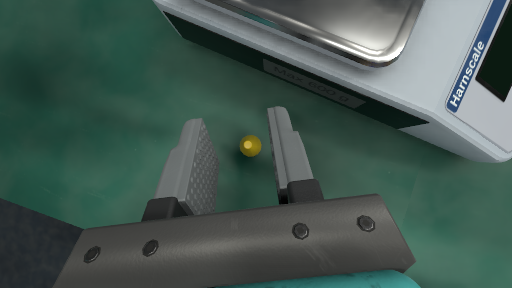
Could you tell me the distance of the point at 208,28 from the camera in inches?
5.29

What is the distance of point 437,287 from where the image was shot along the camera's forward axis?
0.539ft

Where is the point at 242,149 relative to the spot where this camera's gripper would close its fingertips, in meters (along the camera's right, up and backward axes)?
(-0.001, -0.008, -0.034)

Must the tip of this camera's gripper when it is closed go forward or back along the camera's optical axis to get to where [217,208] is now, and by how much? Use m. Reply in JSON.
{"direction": "forward", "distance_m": 0.047}

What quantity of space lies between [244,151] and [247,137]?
0.036 feet

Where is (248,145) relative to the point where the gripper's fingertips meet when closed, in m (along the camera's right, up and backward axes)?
(0.004, -0.005, -0.025)

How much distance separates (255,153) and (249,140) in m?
0.02

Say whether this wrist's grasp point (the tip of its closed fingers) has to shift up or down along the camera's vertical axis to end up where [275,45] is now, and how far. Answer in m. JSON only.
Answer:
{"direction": "up", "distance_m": 0.053}

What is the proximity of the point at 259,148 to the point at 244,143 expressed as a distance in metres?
0.02

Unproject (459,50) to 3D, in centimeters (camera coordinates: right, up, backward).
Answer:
(11.1, 5.1, -11.9)

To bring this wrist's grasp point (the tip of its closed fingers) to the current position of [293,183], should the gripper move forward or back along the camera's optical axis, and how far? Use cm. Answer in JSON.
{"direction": "back", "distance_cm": 5.3}

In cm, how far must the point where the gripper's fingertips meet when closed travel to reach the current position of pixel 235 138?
4.9

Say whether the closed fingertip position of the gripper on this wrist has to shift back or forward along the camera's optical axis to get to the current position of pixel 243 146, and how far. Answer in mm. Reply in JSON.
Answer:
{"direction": "forward", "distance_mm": 27}

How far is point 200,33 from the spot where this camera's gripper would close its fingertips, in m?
0.08

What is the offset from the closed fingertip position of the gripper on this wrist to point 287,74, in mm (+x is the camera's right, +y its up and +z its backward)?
(31, 43, -16)

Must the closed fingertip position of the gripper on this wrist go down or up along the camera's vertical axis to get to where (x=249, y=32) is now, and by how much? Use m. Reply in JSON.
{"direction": "up", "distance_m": 0.062}

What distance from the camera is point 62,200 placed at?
18.8 cm

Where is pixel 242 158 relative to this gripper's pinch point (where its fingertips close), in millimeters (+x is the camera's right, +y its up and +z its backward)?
(-2, -16, -47)

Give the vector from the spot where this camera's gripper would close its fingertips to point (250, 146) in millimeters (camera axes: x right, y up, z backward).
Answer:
(5, -6, -25)

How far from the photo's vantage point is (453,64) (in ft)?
0.39
